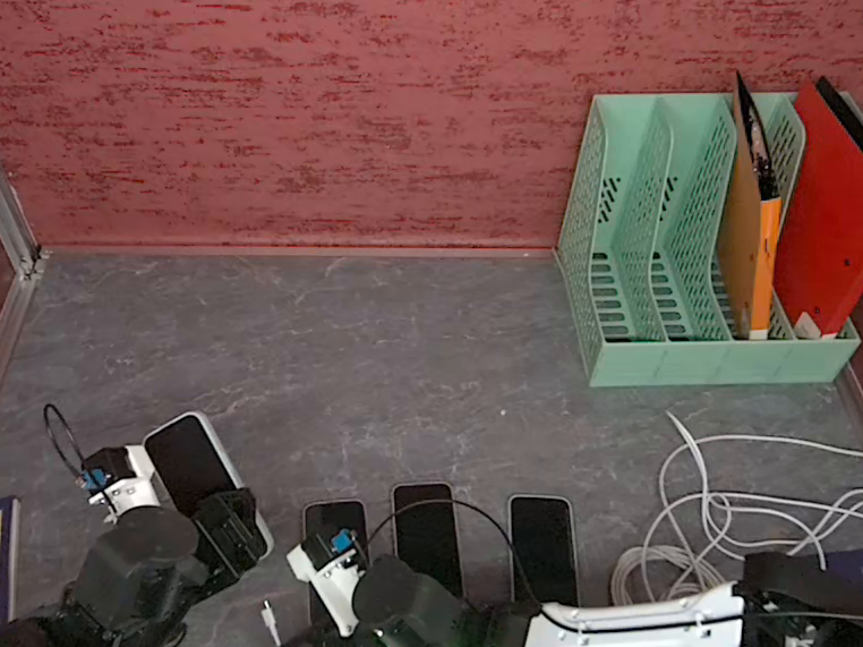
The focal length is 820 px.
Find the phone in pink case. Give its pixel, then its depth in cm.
(424, 529), 92.2 cm
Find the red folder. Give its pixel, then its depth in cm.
(825, 261), 95.0 cm
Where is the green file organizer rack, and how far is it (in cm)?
(657, 283), 118.6 cm
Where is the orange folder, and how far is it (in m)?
(754, 247), 0.916 m
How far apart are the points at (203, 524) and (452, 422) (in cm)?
46.2
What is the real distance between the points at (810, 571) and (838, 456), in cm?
60.7
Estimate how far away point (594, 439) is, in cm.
104.0
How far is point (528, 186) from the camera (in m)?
1.18
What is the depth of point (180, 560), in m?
0.54
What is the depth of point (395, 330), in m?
1.15
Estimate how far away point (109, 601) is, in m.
0.53
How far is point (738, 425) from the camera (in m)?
1.05
